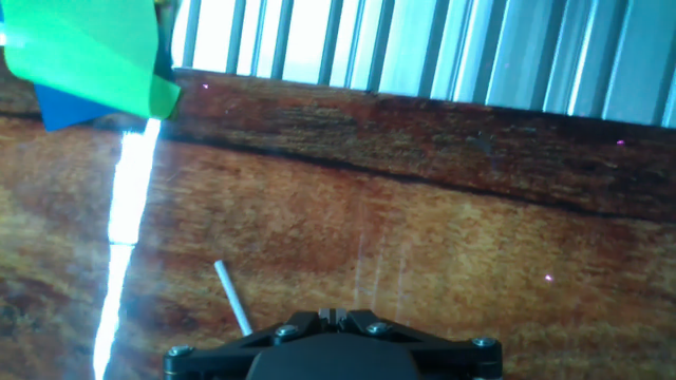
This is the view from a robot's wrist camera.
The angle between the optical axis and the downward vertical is 15°.
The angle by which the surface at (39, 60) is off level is 1°.
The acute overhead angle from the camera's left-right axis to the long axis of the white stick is 65°.
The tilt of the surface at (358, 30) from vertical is 89°.
